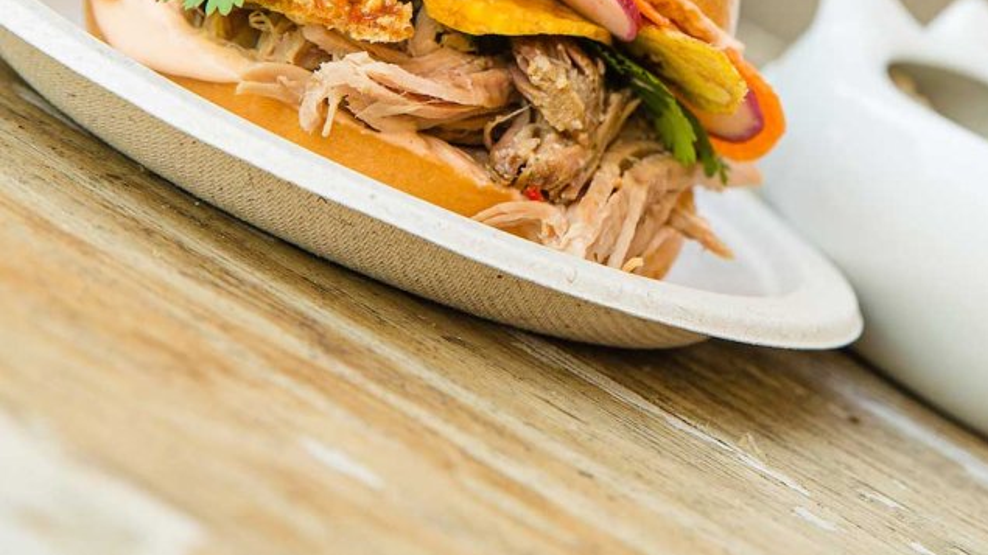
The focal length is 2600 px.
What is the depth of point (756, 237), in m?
0.594
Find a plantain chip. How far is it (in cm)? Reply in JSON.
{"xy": [494, 2], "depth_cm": 48.9}
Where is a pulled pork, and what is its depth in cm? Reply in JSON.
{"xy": [453, 98], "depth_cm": 49.5}
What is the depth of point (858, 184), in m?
0.597
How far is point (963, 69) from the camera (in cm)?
66.9
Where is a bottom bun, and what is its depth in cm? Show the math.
Pixel: (364, 150)
Edge pixels: (87, 28), (520, 199)
Apparent size = √((520 - 87)² + (199 - 28)²) = 466 px
True size ≈ 8.9 cm
Distance = focal length · true size / apparent size = 2600 · 8.9 / 466 = 49.7 cm
